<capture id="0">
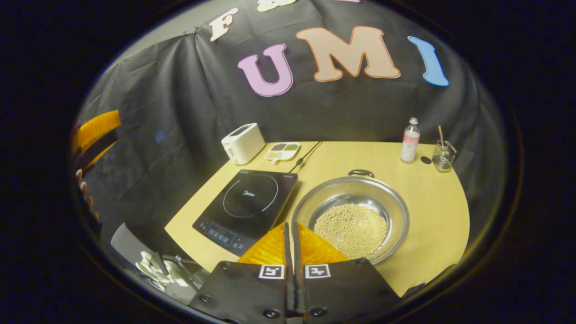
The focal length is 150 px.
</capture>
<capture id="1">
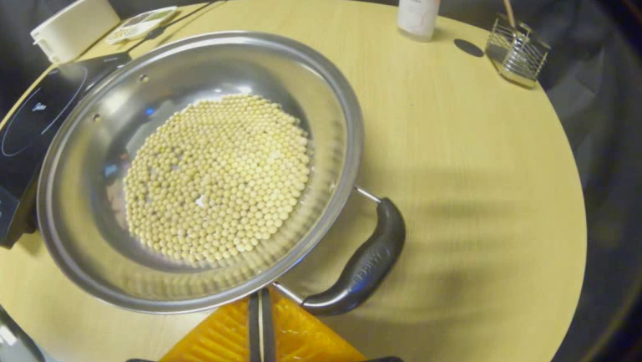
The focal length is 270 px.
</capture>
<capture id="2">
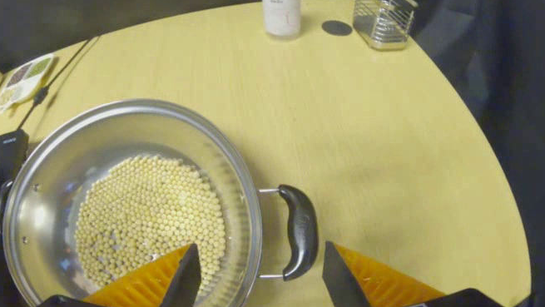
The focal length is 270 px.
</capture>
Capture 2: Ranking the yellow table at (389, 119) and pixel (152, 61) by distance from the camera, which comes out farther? I think pixel (152, 61).
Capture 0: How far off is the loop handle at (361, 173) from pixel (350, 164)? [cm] Somewhere around 9.9 cm.
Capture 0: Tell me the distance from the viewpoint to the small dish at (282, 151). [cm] 70.0 cm from the camera.
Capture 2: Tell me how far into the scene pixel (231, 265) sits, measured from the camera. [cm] Pixel (231, 265) sits about 22.5 cm away.
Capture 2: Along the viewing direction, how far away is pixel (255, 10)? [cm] About 47.6 cm from the camera.
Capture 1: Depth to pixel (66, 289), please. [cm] 15.4 cm from the camera.
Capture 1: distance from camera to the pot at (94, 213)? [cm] Its depth is about 17.2 cm.
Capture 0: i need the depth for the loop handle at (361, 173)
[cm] Approximately 43.6 cm.
